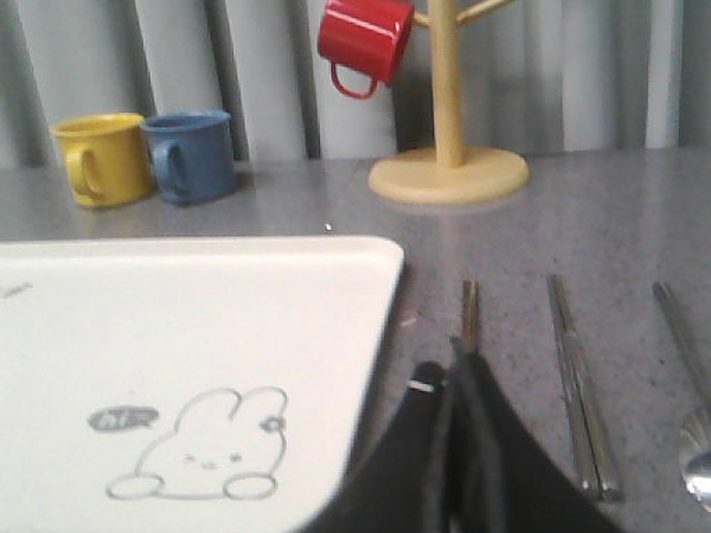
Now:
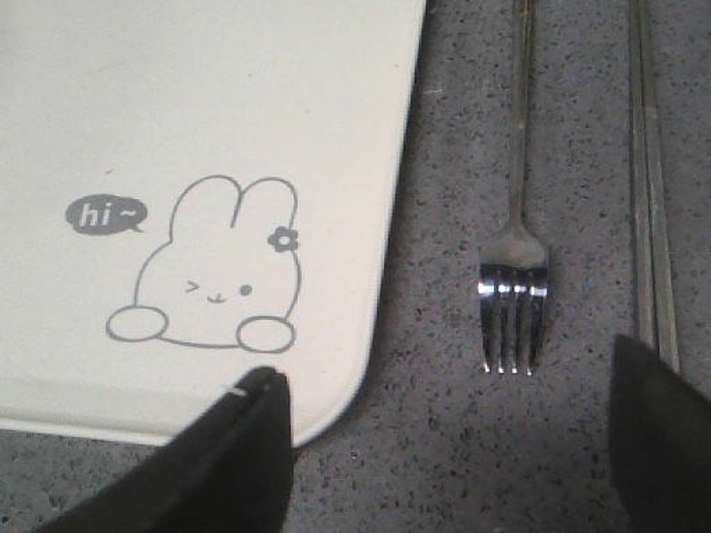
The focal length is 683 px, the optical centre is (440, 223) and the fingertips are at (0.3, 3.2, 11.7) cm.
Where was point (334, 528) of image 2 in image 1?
out of view
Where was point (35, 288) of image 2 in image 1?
[50, 468]
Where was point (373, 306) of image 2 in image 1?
[345, 462]
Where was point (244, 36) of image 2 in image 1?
[253, 314]
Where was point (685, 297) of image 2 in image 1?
[617, 443]
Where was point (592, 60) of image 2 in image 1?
[524, 314]
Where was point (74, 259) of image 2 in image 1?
[88, 448]
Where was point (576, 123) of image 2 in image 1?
[516, 347]
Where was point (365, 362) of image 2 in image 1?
[333, 499]
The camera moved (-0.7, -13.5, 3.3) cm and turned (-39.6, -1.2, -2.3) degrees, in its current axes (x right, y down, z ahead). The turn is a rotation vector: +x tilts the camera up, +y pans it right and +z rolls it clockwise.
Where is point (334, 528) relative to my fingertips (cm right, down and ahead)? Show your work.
Same point in image 1: out of view, so can't triangulate
Depth: about 21.2 cm
Right of the camera = (x - centre x) * depth / focal length = (334 - 440) * 21.2 / 683 = -3.3 cm
Down from the camera = (y - centre y) * depth / focal length = (528 - 223) * 21.2 / 683 = 9.5 cm
Offset = (right, down, depth) - fingertips = (-3.3, 9.5, 21.2) - (0.3, 3.2, 11.7) = (-3.6, 6.3, 9.5) cm
Between the fingers? no
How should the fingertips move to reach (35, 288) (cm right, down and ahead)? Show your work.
Same point in image 1: (50, 468)
Lens distortion: small
Without the rotation = (50, 468) rotated by (39.6, 1.2, 2.3) degrees = (66, -40)
Shift in y = -40 - 288 = -328 px
Pixels from centre = -40 - 223 = -263 px
Depth = (focal length * move down - pixels from centre * move ahead) / shift = (683 * (-13.5) - (-263) * 3.3) / (-328) = (-9220.5 - (-867.9)) / (-328) = -8352.6 / (-328) = 25.5 cm
Right of the camera = (x - centre x) * depth / focal length = (35 - 440) * 25.5 / 683 = -15.1 cm
Down from the camera = (y - centre y) * depth / focal length = (288 - 223) * 25.5 / 683 = 2.4 cm
Offset = (right, down, depth) - fingertips = (-15.1, 2.4, 25.5) - (0.3, 3.2, 11.7) = (-15.4, -0.8, 13.8) cm
Between the fingers? no
